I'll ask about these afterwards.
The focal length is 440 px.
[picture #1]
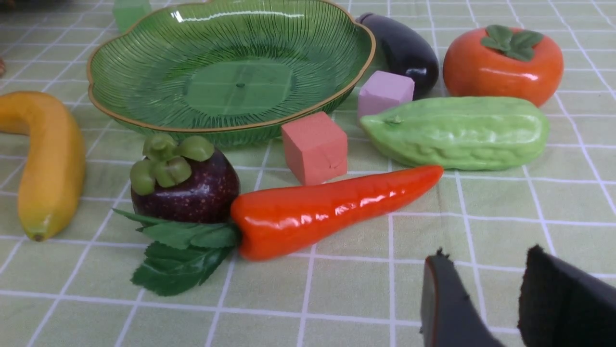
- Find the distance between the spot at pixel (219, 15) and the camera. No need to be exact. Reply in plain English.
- 468 mm.
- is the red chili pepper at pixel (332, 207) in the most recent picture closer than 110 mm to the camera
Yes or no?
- No.
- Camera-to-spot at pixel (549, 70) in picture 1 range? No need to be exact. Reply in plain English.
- Depth: 324 mm.
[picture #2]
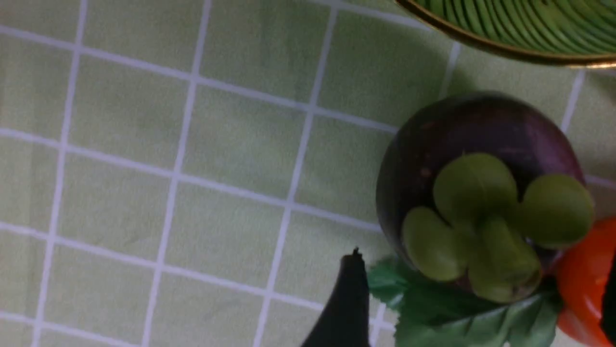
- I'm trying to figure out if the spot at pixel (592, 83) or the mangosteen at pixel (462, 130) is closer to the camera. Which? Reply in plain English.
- The mangosteen at pixel (462, 130) is the nearer one.
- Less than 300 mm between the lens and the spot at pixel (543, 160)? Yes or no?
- Yes.
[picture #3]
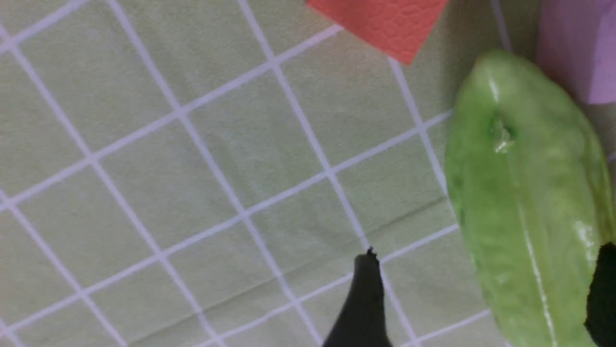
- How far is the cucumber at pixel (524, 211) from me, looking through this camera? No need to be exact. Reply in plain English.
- Around 144 mm.
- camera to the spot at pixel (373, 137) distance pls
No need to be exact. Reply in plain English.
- It's roughly 177 mm from the lens.
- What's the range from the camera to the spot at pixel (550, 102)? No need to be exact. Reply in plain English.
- About 135 mm from the camera.
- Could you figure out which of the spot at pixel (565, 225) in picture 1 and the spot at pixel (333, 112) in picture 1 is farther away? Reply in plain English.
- The spot at pixel (333, 112) in picture 1, I'd say.
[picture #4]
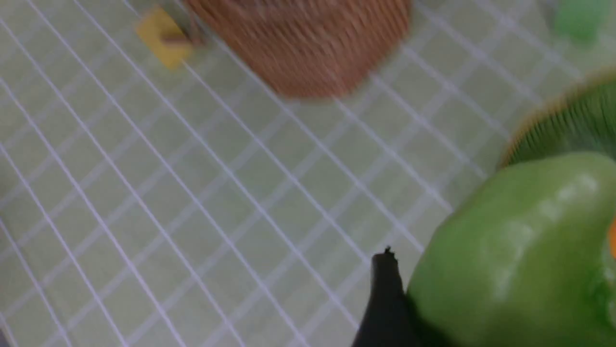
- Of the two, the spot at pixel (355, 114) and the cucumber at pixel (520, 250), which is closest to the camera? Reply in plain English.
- Looks like the cucumber at pixel (520, 250).
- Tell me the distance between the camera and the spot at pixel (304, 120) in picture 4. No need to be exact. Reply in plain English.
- Estimated at 440 mm.
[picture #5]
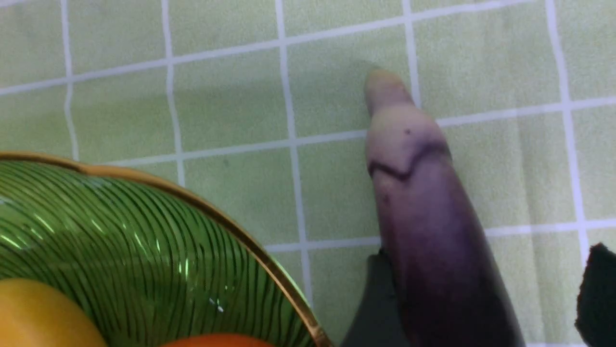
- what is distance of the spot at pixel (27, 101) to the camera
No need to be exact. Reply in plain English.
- 206 mm or so.
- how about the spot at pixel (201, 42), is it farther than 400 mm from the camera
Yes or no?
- No.
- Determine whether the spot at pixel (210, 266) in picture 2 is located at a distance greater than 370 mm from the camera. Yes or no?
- No.
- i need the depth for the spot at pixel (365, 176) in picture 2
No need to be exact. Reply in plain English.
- Its depth is about 180 mm.
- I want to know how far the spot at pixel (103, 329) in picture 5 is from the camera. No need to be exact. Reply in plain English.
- Approximately 179 mm.
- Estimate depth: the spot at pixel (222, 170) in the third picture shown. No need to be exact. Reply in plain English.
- That's 177 mm.
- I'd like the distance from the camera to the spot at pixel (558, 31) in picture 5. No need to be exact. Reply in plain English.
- About 157 mm from the camera.
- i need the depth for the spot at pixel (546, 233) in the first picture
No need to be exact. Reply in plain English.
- 272 mm.
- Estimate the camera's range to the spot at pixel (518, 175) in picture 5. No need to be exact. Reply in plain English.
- Roughly 158 mm.
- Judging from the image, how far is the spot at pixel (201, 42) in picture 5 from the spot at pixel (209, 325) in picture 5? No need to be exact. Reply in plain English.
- About 117 mm.
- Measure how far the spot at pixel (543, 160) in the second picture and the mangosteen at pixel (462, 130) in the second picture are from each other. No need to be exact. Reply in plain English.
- About 24 mm apart.
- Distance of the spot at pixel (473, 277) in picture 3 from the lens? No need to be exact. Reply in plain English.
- It's roughly 203 mm from the lens.
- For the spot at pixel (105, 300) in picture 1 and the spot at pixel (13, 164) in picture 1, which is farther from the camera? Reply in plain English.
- The spot at pixel (13, 164) in picture 1 is deeper.
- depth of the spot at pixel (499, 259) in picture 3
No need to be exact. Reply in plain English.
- Approximately 152 mm.
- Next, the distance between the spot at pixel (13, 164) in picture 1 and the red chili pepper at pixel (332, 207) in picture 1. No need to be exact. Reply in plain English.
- Approximately 268 mm.
